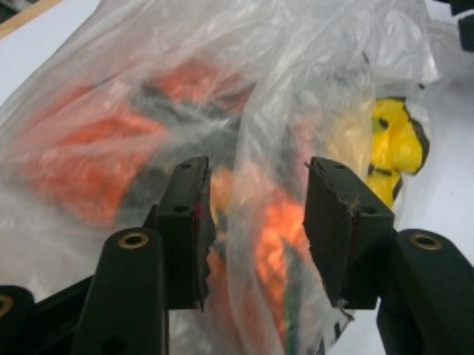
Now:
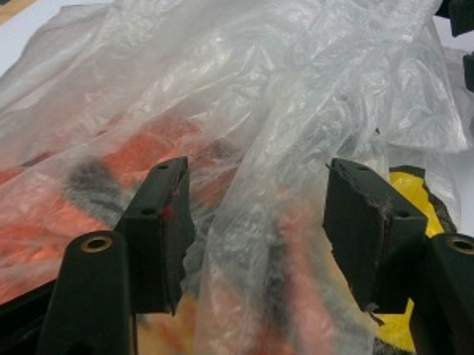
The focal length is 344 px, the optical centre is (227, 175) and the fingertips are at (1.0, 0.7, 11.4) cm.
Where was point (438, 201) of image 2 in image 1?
[416, 122]
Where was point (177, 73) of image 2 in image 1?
[218, 19]
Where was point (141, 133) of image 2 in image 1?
[194, 54]
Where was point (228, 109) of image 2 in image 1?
[255, 45]
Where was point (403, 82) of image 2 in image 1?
[389, 29]
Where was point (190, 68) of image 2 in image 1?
[228, 15]
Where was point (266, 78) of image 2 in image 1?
[284, 23]
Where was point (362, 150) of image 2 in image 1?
[356, 78]
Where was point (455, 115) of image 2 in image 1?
[429, 54]
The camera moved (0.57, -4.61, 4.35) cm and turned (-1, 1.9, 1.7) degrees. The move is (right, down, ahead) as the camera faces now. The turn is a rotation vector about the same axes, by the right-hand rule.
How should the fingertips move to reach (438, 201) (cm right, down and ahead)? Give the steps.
Match in image 1: (416, 122)
Lens distortion: small
With the camera's turn undone = (416, 122) rotated by (1, -1.9, -1.7) degrees = (400, 111)
Disparity in y = 111 - 201 = -90 px
Pixels from centre = 111 - 175 = -64 px
Depth = (focal length · move down - pixels from centre · move ahead) / disparity = (344 · (-4.61) - (-64) · 4.35) / (-90) = (-1585.84 - (-278.4)) / (-90) = -1307.44 / (-90) = 14.5 cm
Right of the camera = (x - centre x) · depth / focal length = (438 - 227) · 14.5 / 344 = 8.9 cm
Down from the camera = (y - centre y) · depth / focal length = (201 - 175) · 14.5 / 344 = 1.1 cm
Offset = (right, down, depth) - fingertips = (8.9, 1.1, 14.5) - (1.0, 0.7, 11.4) = (7.9, 0.4, 3.1) cm
Would closing now pinch that exact spot? no
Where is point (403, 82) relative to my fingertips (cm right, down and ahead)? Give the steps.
Match in image 1: (389, 29)
Lens distortion: small
With the camera's turn undone = (389, 29) rotated by (1, -1.9, -1.7) degrees = (372, 20)
Disparity in y = 20 - 82 = -62 px
Pixels from centre = 20 - 175 = -155 px
Depth = (focal length · move down - pixels from centre · move ahead) / disparity = (344 · (-4.61) - (-155) · 4.35) / (-62) = (-1585.84 - (-674.25)) / (-62) = -911.59 / (-62) = 14.7 cm
Right of the camera = (x - centre x) · depth / focal length = (403 - 227) · 14.7 / 344 = 7.5 cm
Down from the camera = (y - centre y) · depth / focal length = (82 - 175) · 14.7 / 344 = -4.0 cm
Offset = (right, down, depth) - fingertips = (7.5, -4.0, 14.7) - (1.0, 0.7, 11.4) = (6.5, -4.7, 3.3) cm
Would closing now pinch that exact spot? no
